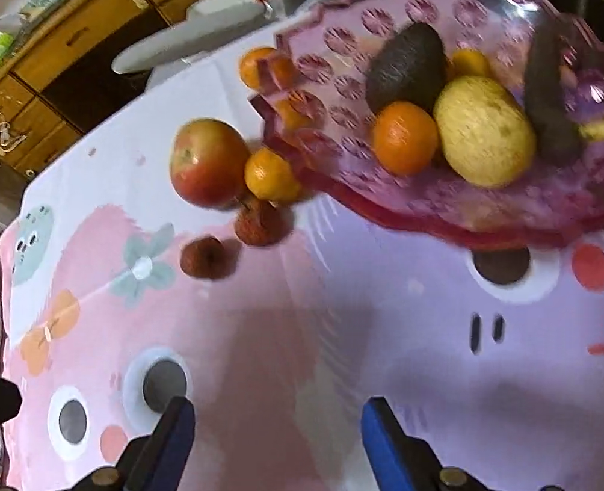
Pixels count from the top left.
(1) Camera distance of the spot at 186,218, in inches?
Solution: About 11.7 inches
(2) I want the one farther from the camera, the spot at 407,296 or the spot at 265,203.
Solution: The spot at 265,203
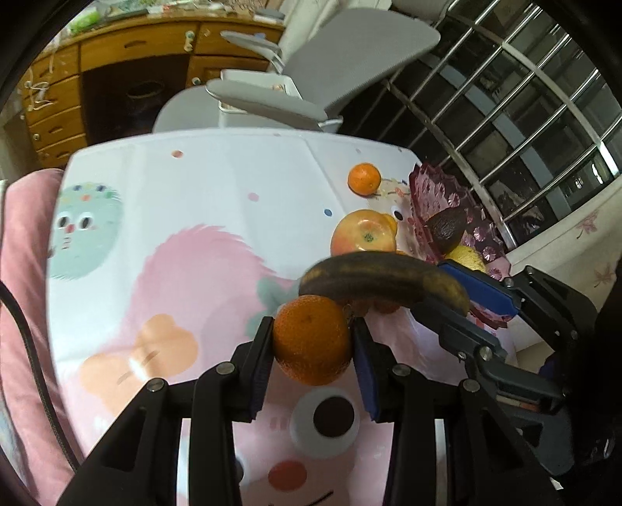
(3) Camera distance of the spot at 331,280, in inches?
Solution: About 5.6 inches
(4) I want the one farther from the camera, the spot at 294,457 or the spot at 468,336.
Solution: The spot at 294,457
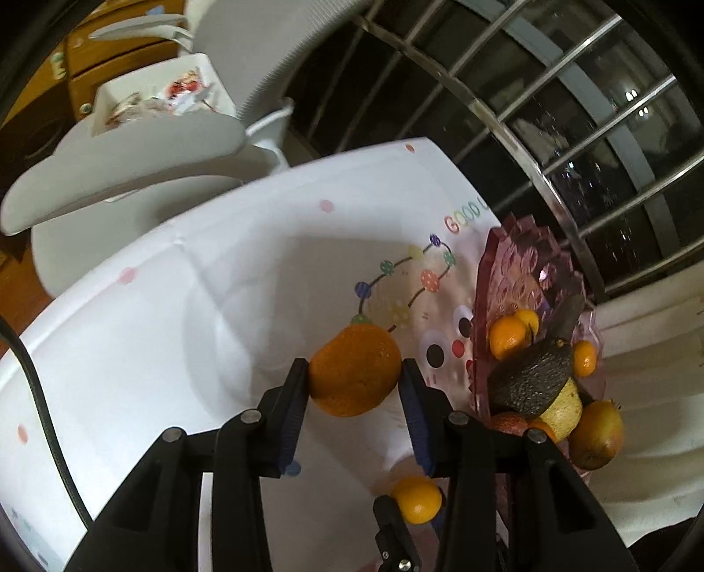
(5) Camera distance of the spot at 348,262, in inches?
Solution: About 7.4 inches
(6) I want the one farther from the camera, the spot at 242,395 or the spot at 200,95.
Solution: The spot at 200,95
